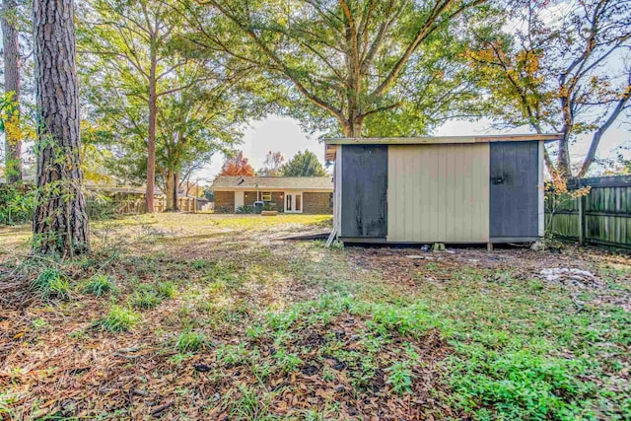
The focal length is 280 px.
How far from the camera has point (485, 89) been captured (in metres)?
9.90

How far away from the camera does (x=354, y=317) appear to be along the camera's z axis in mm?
2350

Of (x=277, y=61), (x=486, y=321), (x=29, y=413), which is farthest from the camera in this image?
(x=277, y=61)

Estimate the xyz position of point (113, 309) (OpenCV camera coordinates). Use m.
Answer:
(-1.65, 0.81, 2.32)

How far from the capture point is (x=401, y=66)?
935 centimetres

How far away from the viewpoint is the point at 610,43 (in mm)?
7504

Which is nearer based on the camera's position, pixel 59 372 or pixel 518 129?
pixel 59 372

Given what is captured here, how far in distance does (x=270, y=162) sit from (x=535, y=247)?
43994mm

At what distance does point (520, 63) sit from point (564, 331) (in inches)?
357

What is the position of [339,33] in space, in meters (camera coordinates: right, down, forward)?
(0.78, -5.70, 9.11)

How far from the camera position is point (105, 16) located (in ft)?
41.7

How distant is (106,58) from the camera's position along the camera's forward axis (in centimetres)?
1507

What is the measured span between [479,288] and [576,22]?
8875 millimetres

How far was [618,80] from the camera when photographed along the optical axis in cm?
775

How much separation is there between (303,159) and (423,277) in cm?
3021

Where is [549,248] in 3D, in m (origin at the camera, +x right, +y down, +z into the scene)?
(4.76, 0.78, 5.76)

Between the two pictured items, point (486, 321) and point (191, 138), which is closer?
point (486, 321)

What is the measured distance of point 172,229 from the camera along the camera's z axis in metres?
8.34

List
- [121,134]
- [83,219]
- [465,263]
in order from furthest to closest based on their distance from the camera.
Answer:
[121,134] → [465,263] → [83,219]

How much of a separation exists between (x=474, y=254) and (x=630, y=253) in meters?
2.74

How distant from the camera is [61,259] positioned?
289 centimetres

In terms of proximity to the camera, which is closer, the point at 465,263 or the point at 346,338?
the point at 346,338

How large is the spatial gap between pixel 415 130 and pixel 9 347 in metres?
11.5
